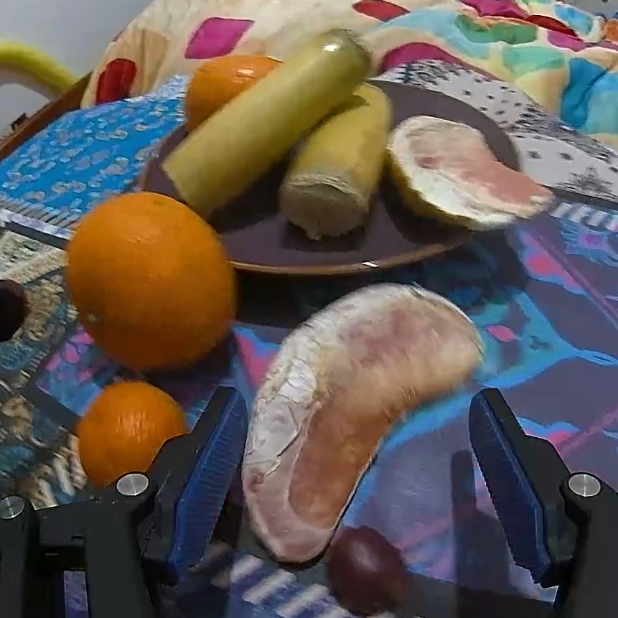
Question: Identify the one closer to the camera: the dark brown plate at pixel 258,237 or the peeled pomelo segment at pixel 386,350. Answer in JSON.
Answer: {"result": "peeled pomelo segment"}

Question: What would you say the width of the peeled pomelo segment at pixel 386,350 is? Measure in centimetres. Answer in JSON.
Answer: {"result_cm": 4.0}

Question: Quick one: depth of the small dark brown fruit at pixel 366,567? Measure in centimetres. Answer in JSON.
Answer: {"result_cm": 9.8}

